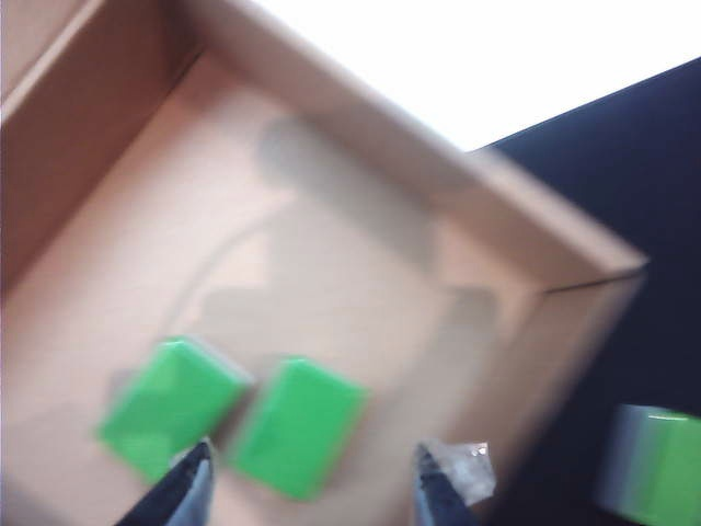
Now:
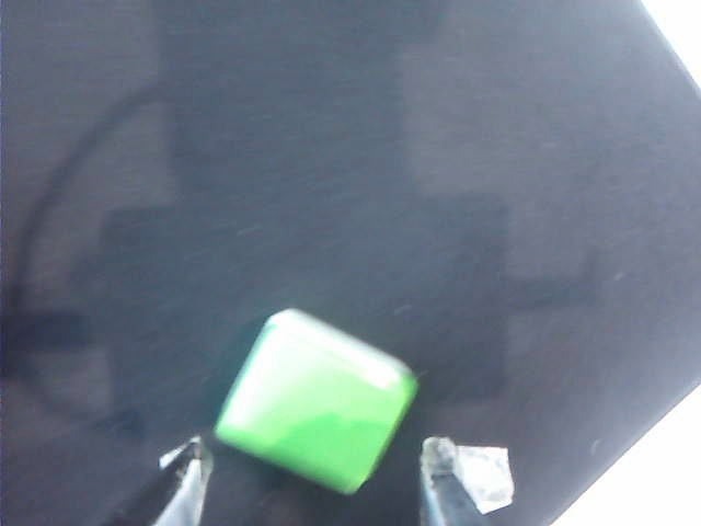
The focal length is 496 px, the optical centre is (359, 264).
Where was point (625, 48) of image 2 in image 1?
out of view
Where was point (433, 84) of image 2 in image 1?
out of view
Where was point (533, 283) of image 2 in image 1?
out of view
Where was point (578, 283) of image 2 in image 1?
out of view
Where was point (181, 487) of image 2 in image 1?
on the gripper
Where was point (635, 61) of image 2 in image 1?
out of view
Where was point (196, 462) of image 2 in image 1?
on the gripper
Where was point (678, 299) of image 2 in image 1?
out of view
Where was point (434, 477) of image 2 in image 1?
on the gripper
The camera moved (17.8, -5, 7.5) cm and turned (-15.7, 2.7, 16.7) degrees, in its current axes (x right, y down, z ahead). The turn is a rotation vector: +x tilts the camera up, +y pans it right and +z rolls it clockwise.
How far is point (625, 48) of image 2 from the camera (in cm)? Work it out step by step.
Same point in image 1: out of view, so can't triangulate
Depth ≈ 16.0 cm
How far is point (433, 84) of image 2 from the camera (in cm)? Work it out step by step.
Same point in image 1: out of view, so can't triangulate
Depth ≈ 15.2 cm
